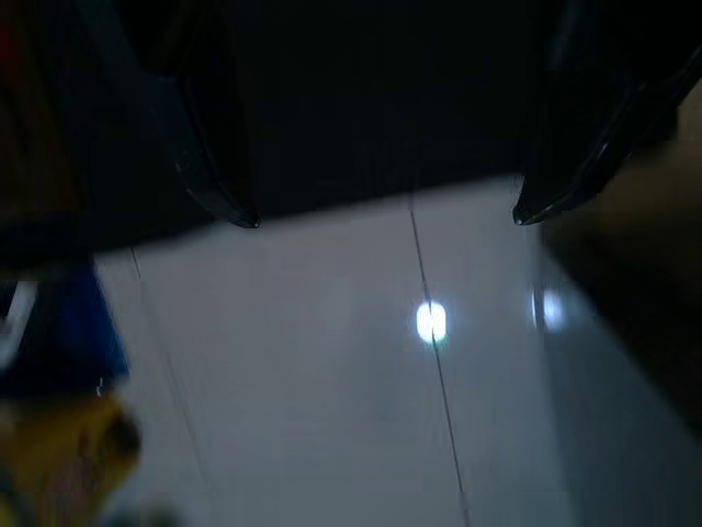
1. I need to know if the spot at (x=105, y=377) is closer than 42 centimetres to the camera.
No
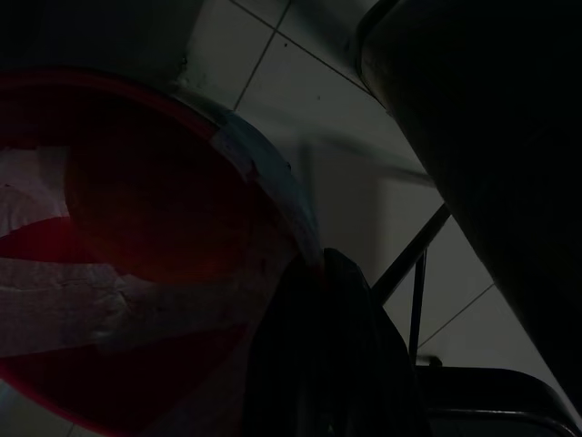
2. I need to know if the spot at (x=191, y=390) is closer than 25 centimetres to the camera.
Yes
